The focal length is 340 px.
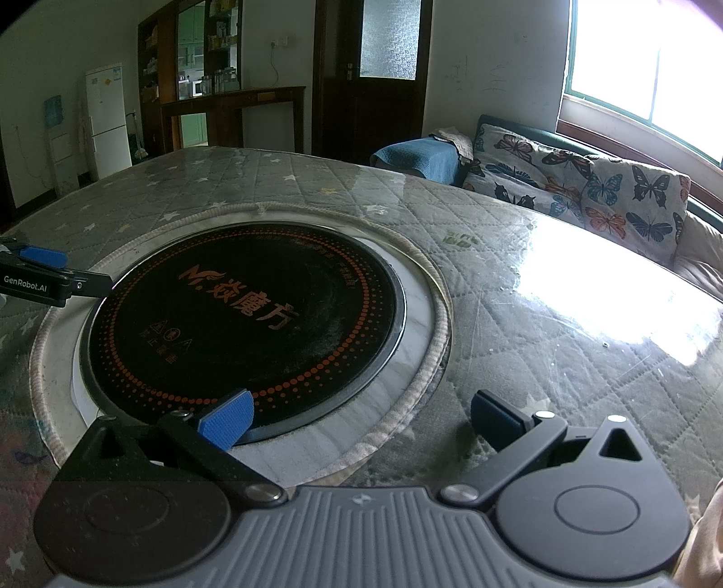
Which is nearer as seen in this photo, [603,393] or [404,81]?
[603,393]

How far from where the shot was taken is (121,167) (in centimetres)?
278.8

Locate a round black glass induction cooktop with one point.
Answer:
[244, 316]

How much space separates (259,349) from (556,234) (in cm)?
35.1

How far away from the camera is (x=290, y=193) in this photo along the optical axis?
37.2 centimetres

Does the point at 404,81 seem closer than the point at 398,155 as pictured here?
No

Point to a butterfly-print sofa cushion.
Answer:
[601, 194]

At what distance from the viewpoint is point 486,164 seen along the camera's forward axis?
4.612ft

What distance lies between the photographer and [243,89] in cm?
217.3

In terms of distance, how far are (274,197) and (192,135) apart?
3929 mm

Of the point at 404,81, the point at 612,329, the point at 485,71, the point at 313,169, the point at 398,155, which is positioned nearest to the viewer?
the point at 612,329

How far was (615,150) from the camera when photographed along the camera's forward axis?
1.302 metres

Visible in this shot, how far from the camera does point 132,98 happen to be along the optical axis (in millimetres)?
2701

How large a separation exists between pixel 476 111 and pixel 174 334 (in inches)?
75.77

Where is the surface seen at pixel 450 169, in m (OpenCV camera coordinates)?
(0.382, -0.635, 1.338)

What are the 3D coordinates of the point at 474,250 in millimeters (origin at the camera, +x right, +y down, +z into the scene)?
(100, -56, 285)

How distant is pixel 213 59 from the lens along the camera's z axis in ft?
7.498

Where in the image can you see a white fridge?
(108, 121)

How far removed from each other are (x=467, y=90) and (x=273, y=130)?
152.8 cm

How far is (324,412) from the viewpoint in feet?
0.497
